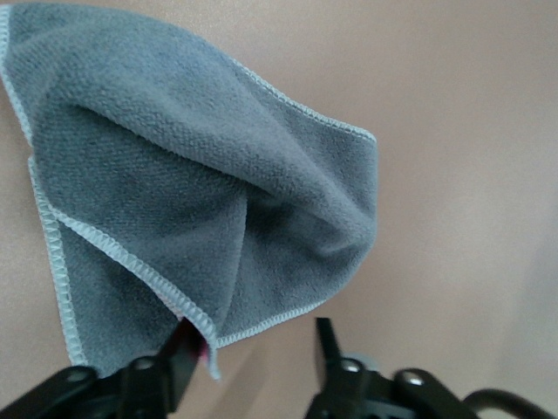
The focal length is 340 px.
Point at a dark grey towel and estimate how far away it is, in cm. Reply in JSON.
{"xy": [193, 191], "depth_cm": 14.2}
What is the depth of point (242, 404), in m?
0.18
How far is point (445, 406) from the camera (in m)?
0.09
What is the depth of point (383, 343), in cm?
23.2
